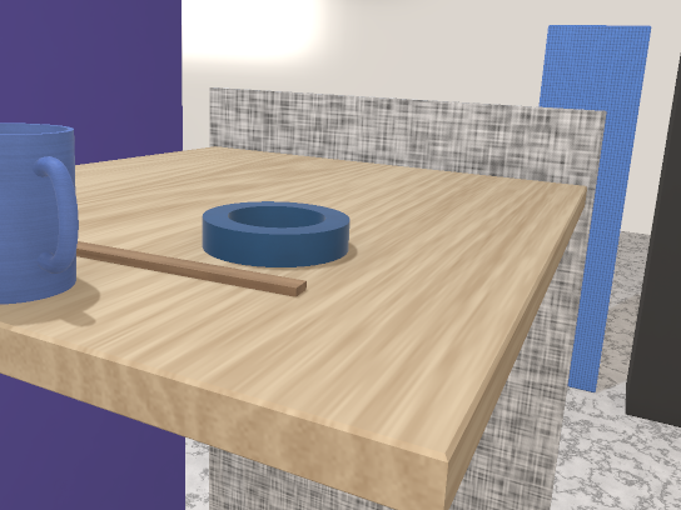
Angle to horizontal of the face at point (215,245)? 90°
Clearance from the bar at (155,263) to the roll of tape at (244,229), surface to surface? 2.6 cm
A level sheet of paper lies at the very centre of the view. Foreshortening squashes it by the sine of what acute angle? 16°
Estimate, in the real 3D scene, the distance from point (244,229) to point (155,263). 6.5 cm
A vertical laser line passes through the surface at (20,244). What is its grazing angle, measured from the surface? 2°
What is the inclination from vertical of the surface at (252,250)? 0°
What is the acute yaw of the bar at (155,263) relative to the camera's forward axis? 70°
